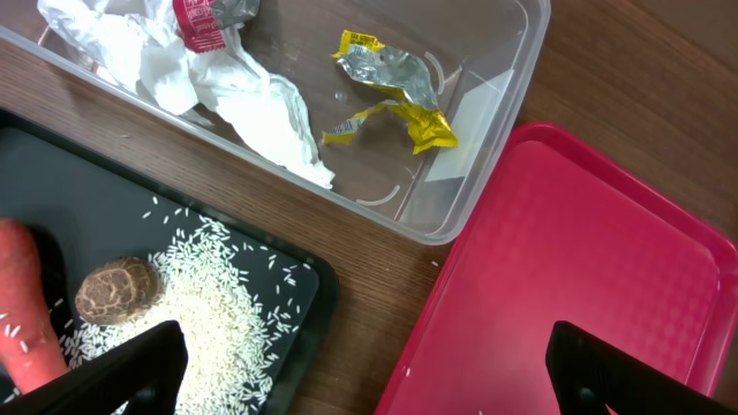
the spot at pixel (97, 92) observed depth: 11in
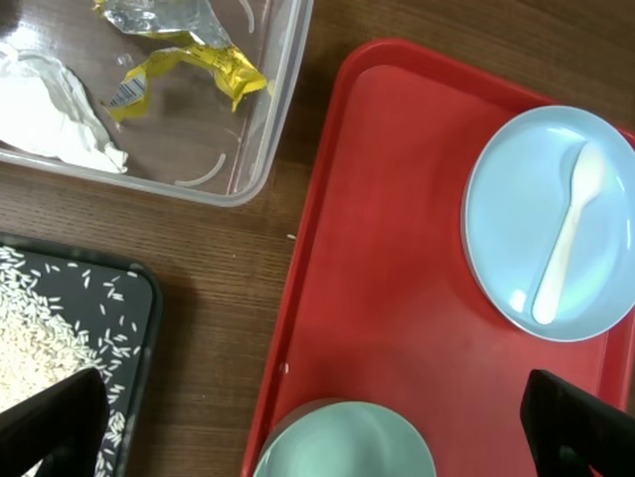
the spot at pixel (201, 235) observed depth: 11in
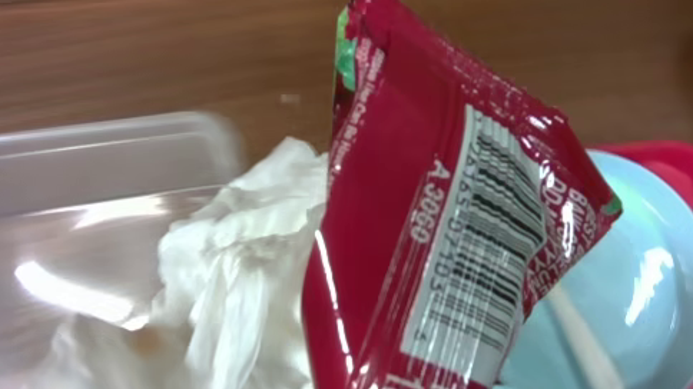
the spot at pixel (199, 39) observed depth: 14in
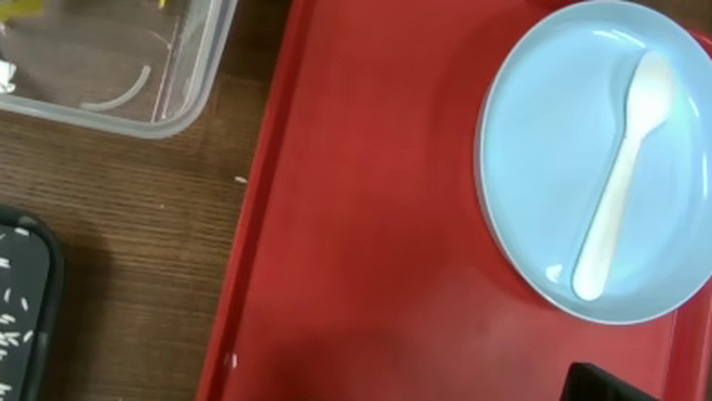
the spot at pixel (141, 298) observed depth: 11in
